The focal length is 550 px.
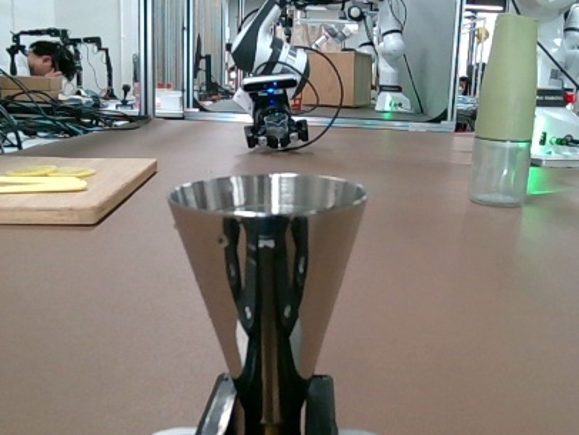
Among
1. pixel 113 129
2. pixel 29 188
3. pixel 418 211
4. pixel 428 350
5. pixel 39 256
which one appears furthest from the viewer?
pixel 113 129

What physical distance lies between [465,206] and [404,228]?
161 mm

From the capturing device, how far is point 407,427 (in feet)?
0.767

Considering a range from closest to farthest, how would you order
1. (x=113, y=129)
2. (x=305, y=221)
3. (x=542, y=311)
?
(x=305, y=221)
(x=542, y=311)
(x=113, y=129)

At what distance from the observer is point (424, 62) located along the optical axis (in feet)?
9.767

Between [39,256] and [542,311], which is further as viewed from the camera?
[39,256]

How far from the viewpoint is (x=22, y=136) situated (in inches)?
49.39

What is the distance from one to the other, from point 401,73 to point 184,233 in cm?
310.4

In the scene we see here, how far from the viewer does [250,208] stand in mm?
164

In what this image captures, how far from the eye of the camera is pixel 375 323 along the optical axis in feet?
1.107

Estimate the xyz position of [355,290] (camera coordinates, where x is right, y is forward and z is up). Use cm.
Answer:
(4.7, 38.8, -5.1)

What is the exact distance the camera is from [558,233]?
1.858 feet

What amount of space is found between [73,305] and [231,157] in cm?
69.4

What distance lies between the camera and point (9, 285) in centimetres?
37.4

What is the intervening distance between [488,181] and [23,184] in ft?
1.790

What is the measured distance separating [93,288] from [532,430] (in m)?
0.278

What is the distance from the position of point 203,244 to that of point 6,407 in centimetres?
17.2

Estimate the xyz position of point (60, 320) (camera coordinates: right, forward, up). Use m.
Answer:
(-0.133, 0.327, -0.060)

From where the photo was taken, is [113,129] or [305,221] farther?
[113,129]

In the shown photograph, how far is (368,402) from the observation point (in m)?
0.251

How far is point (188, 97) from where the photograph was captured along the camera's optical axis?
2.519 m

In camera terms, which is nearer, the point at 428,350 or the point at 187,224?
the point at 187,224

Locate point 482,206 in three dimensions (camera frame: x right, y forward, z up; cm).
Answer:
(24.2, 68.5, 1.4)
